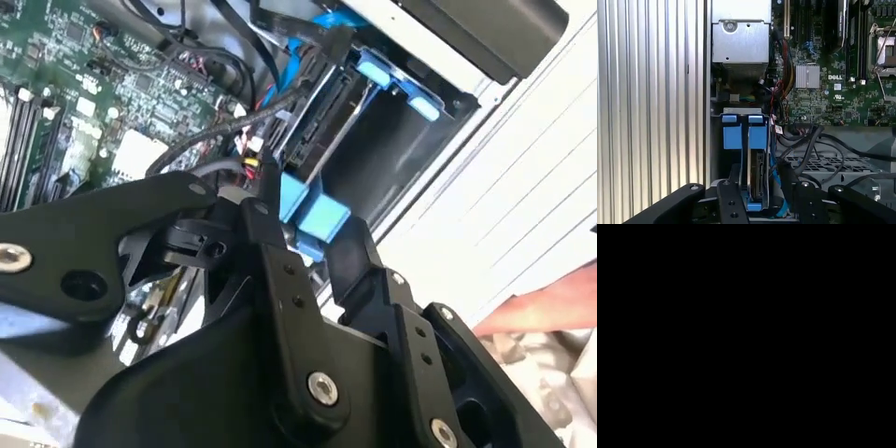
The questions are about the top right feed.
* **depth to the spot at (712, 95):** 226 millimetres
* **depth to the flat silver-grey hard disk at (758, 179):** 222 millimetres
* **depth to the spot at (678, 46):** 359 millimetres
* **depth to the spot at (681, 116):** 361 millimetres
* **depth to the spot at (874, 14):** 344 millimetres
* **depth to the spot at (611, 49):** 355 millimetres
